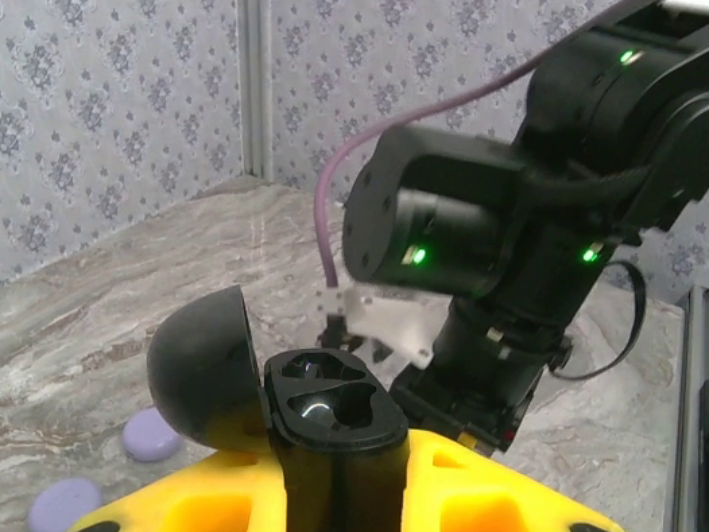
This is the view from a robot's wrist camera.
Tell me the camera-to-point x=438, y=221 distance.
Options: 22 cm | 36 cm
22 cm

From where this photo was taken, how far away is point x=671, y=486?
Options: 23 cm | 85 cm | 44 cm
44 cm

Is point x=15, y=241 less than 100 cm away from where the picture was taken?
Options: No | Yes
Yes

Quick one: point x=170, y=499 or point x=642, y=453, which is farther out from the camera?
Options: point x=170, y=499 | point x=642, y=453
point x=642, y=453

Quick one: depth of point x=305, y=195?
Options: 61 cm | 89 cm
89 cm

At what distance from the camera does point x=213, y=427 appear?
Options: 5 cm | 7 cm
7 cm

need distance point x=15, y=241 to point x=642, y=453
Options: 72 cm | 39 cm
72 cm

